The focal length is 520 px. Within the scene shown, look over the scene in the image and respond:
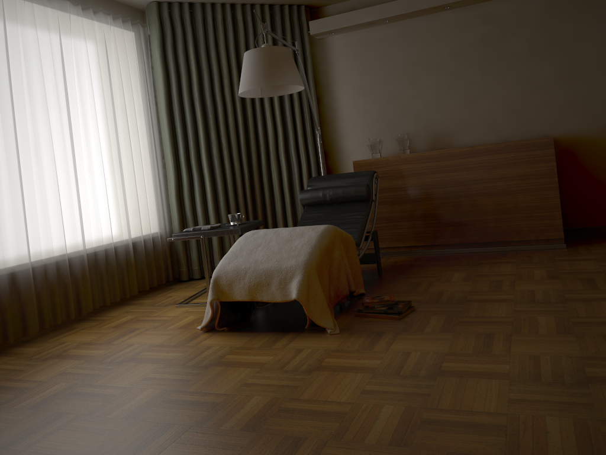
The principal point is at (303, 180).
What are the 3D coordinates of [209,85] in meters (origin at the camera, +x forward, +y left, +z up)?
(4.72, 0.85, 0.86)

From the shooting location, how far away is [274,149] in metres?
5.00

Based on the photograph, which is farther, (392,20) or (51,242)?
(392,20)

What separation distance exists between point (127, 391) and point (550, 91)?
405 cm

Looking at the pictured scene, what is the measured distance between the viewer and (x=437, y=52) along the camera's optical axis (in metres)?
4.87

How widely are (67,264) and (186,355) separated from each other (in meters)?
1.40

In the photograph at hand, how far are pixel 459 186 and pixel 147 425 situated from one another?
10.7 ft

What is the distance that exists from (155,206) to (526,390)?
3.36 m

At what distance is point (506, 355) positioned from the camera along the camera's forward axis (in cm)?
216

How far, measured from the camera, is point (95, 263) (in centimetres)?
385

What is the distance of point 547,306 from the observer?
274cm

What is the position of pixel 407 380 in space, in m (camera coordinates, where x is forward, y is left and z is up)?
(2.04, -0.41, -0.78)

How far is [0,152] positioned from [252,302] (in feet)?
5.98

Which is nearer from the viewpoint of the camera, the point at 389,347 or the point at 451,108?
the point at 389,347

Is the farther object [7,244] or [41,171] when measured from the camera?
[41,171]

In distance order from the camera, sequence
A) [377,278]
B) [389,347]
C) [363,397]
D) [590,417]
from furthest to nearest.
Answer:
[377,278] > [389,347] > [363,397] > [590,417]

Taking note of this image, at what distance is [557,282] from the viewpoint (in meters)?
3.18

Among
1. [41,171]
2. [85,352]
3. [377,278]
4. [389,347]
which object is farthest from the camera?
[377,278]

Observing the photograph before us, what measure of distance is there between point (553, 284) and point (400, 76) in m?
2.53

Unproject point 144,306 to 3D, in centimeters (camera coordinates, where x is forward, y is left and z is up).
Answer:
(386, 117, -93)

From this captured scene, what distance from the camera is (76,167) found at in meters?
3.77

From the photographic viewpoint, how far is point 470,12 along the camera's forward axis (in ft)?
15.5

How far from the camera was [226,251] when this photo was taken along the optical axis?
4.73m
